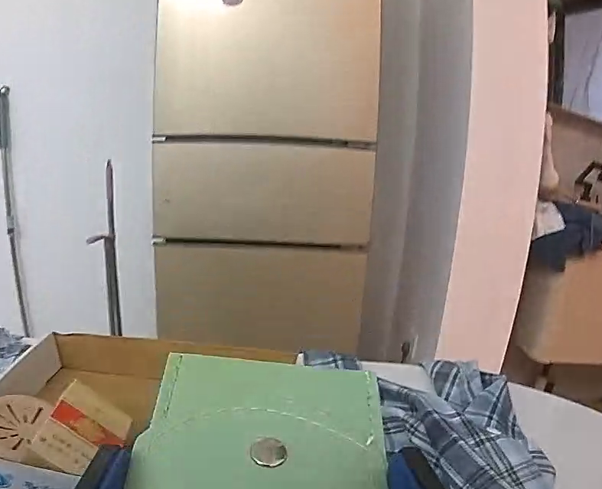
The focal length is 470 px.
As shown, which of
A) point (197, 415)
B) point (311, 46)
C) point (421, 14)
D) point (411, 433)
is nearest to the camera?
point (197, 415)

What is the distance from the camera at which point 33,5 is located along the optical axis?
137.8 cm

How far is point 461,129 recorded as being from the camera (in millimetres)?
1207

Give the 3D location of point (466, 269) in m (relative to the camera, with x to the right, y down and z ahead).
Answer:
(0.456, 0.056, 1.238)

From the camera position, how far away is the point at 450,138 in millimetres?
1283

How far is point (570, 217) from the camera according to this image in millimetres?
1208

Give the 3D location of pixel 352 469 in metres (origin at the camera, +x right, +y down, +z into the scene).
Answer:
(0.014, 0.058, 0.112)

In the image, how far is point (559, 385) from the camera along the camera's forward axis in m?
1.79

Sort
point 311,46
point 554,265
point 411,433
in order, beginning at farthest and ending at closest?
1. point 554,265
2. point 311,46
3. point 411,433

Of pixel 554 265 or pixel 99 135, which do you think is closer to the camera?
pixel 554 265

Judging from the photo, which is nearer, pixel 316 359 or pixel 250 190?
pixel 316 359

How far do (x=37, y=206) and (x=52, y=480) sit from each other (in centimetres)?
158.1

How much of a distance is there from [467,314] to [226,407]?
125.2cm

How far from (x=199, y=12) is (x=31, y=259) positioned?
1146 millimetres

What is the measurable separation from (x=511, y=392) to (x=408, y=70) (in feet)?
4.45

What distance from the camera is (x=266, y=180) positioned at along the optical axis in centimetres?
107.8

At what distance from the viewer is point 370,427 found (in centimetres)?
12.7

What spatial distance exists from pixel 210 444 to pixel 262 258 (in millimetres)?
1002

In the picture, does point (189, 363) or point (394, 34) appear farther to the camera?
point (394, 34)

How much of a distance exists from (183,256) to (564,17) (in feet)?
6.68

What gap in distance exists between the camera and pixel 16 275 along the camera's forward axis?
158.3 centimetres

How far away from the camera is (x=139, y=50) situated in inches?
57.43

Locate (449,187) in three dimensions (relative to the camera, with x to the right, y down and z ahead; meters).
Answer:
(0.419, -0.172, 1.285)
